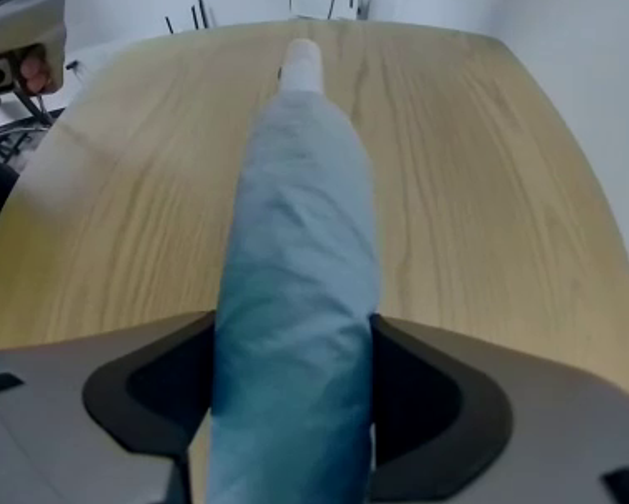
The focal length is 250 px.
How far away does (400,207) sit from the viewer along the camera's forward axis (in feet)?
0.544

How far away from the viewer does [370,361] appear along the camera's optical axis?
0.285 ft

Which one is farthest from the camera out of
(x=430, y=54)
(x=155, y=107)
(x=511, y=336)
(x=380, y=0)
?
(x=380, y=0)

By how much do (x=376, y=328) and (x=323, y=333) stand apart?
0.75 inches

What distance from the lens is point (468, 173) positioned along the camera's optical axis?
0.574ft

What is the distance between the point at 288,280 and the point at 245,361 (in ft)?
0.098

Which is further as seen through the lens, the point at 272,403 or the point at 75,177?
the point at 75,177

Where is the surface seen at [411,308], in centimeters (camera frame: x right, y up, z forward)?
(5.7, -3.4, 14.6)

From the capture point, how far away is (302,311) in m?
0.082

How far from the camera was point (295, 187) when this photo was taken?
0.095 m

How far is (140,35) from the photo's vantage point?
2.621 feet

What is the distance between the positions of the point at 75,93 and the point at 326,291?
413 mm

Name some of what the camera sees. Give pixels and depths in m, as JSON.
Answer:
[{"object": "umbrella", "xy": [300, 222], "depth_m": 0.092}]

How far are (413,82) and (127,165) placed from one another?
285mm

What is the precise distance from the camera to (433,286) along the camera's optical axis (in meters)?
0.150

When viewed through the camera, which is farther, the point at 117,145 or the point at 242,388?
the point at 117,145

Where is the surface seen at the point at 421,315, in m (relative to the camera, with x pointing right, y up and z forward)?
(0.062, -0.038, 0.145)

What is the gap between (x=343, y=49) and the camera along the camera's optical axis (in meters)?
0.226
